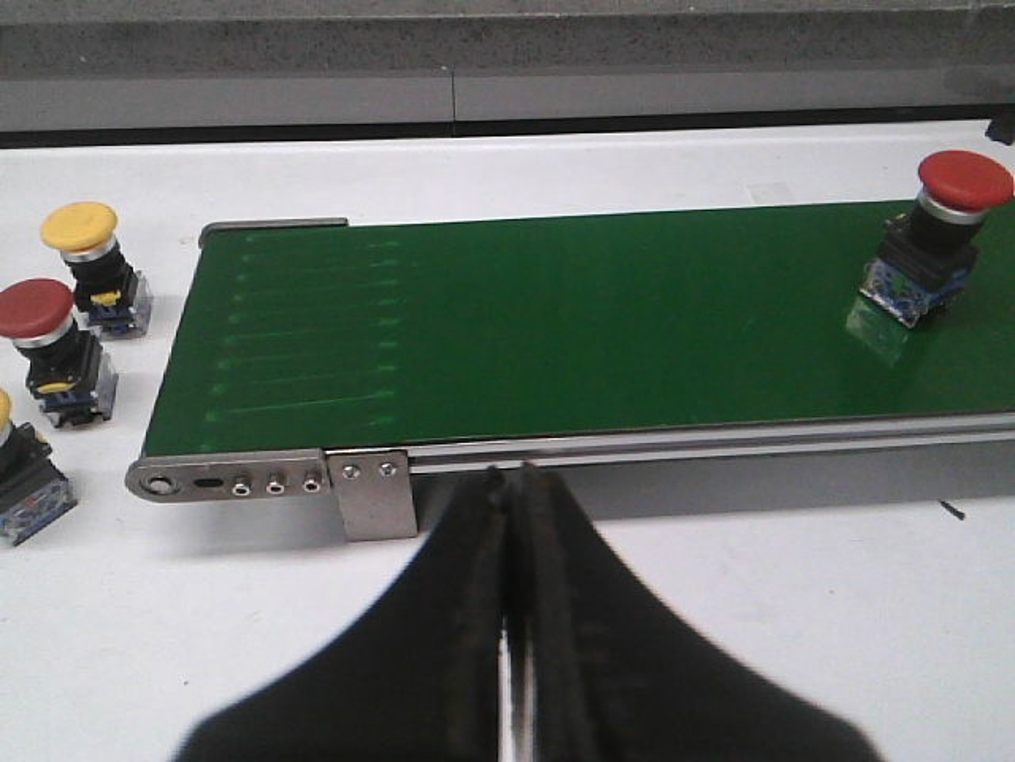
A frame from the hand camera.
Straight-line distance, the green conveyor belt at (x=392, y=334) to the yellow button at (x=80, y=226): 18.4 cm.
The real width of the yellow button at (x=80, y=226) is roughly 3.6 cm.
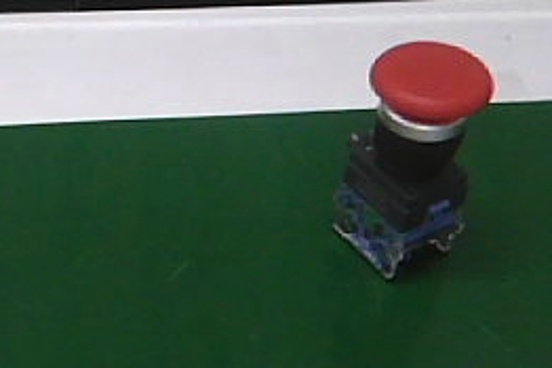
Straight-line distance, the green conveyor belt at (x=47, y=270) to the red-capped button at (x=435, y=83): 14.6 cm.
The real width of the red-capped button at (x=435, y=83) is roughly 3.7 cm.
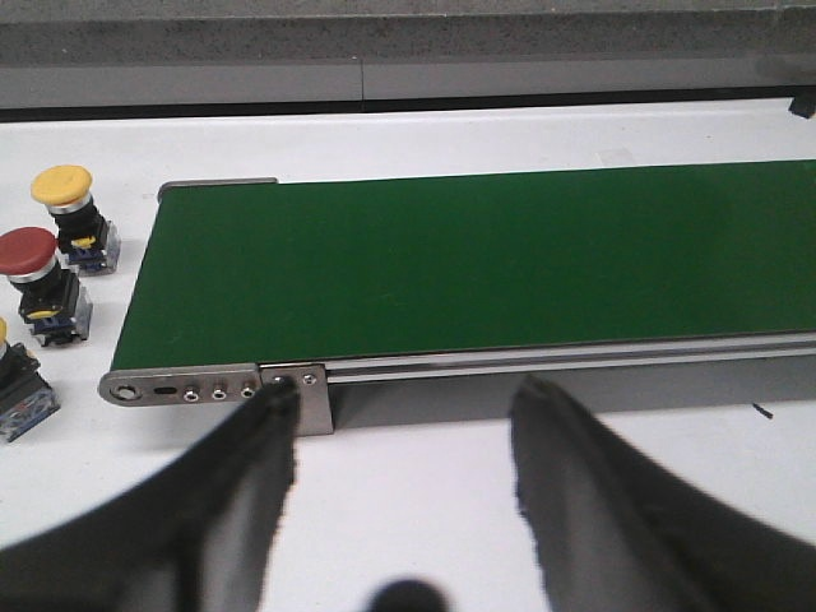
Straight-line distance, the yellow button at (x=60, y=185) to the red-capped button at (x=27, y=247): 5.9 cm.
